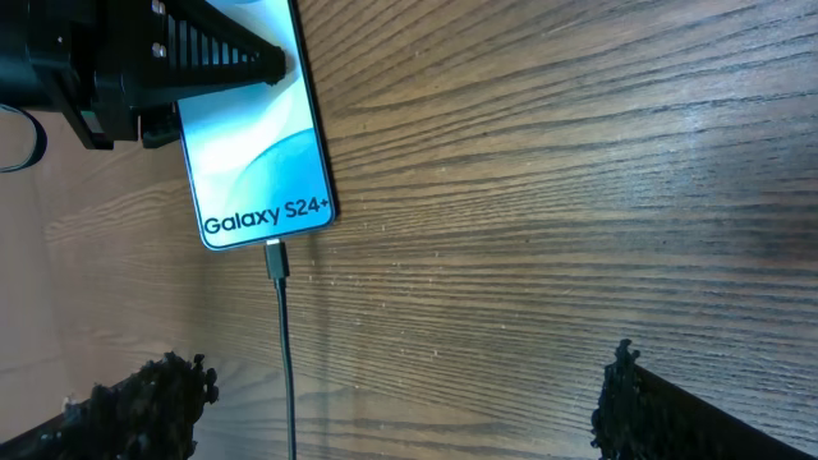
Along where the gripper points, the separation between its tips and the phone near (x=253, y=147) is 6.6 in.
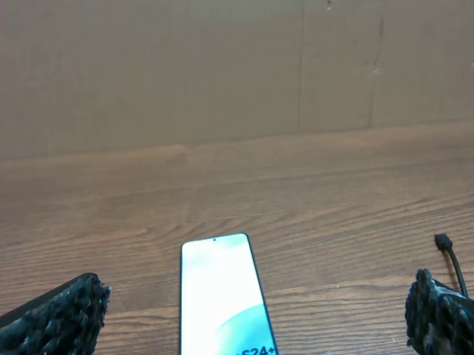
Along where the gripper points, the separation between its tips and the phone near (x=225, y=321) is 4.5 in.
